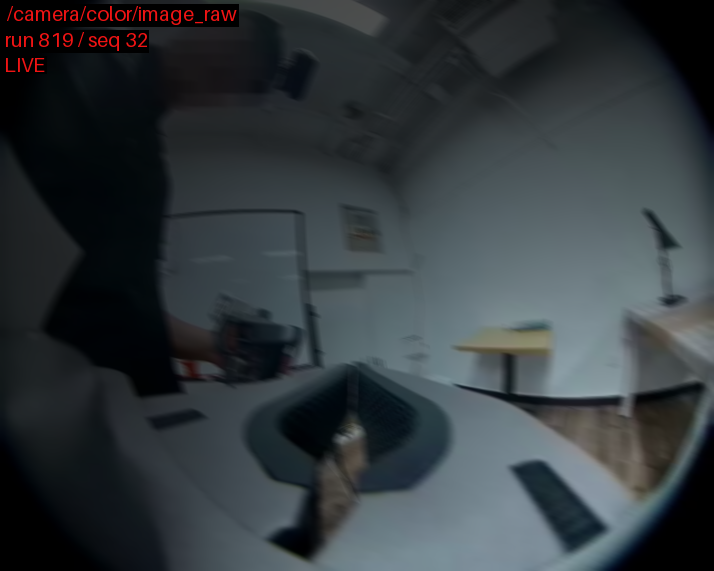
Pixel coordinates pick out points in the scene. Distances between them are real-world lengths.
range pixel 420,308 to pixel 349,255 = 3.6 ft
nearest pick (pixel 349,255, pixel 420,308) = pixel 349,255
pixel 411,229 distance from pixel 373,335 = 4.7 ft
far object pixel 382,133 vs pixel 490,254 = pixel 382,133
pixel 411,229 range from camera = 6.9 ft
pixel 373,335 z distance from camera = 5.3 ft
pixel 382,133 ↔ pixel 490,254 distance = 6.1 ft
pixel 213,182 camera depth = 3.8 ft
